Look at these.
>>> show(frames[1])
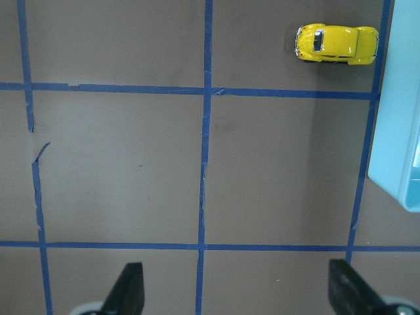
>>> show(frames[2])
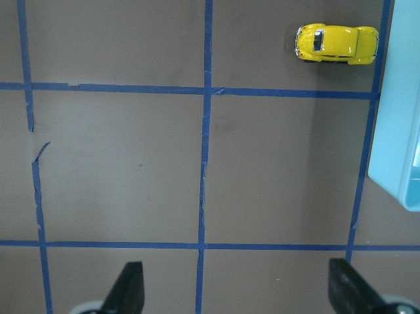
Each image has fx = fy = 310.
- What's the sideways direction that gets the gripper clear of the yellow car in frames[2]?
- left
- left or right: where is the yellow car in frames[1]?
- right
